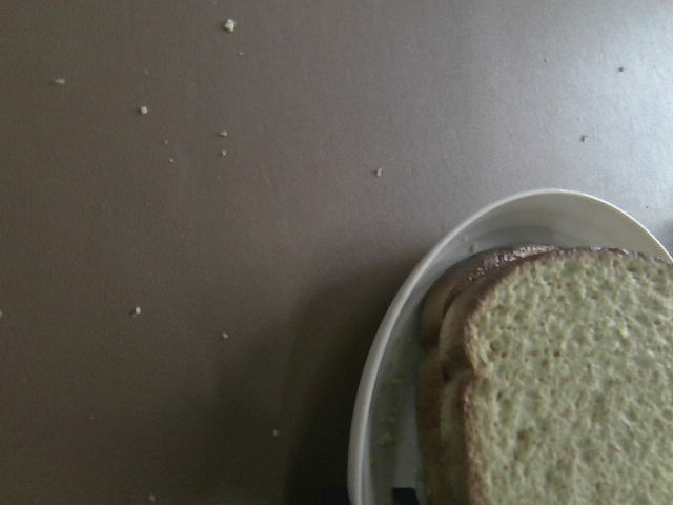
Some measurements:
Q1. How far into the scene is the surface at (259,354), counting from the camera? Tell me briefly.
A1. Estimated at 6.3 inches.

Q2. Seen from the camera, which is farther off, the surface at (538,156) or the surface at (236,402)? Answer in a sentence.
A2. That would be the surface at (538,156).

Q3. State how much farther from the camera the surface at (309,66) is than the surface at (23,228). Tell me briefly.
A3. 1.8 inches behind.

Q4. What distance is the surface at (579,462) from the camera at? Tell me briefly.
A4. 5.7 inches from the camera.

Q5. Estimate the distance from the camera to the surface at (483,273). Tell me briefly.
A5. 6.4 inches, roughly.

